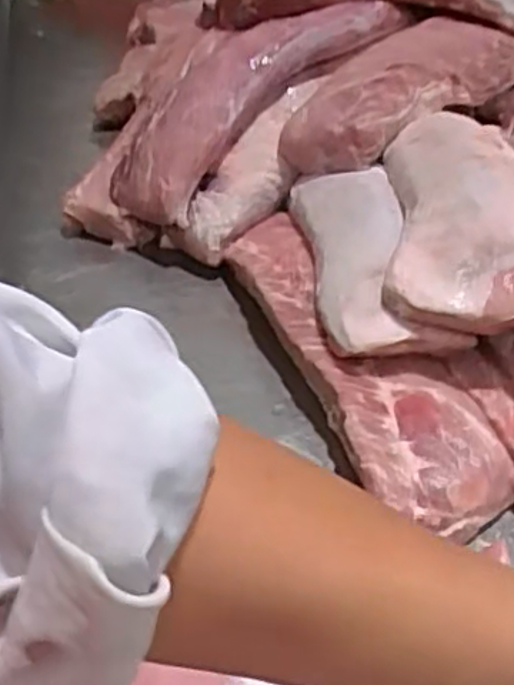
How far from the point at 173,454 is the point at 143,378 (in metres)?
0.03

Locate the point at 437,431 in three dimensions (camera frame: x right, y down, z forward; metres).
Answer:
(0.142, 0.070, 0.669)

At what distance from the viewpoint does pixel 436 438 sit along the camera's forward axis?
0.67 m

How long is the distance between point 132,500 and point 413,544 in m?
0.11

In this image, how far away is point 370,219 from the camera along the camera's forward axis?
2.633 ft

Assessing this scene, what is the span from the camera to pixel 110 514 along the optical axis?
0.817 ft

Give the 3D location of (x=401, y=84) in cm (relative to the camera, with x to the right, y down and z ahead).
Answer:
(16.0, -28.5, 94.5)

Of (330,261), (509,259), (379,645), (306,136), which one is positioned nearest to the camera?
(379,645)

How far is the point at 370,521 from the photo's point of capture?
29.8 cm

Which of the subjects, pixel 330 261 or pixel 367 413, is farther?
pixel 330 261

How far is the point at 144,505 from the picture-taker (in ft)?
0.81

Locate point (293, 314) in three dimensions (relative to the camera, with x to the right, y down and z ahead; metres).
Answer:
(0.035, -0.026, 0.812)

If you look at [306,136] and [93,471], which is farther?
[306,136]

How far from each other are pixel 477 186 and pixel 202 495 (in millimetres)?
566

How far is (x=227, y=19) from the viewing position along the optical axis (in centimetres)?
109.2

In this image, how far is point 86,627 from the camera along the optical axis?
0.25 meters

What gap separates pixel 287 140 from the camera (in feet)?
3.12

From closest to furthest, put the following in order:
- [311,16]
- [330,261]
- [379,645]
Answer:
[379,645] < [330,261] < [311,16]

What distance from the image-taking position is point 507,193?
0.73 meters

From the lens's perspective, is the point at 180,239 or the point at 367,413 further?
the point at 180,239

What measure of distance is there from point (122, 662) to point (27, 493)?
6.2cm

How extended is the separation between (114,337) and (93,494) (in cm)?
5.9

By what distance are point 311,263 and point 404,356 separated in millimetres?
162
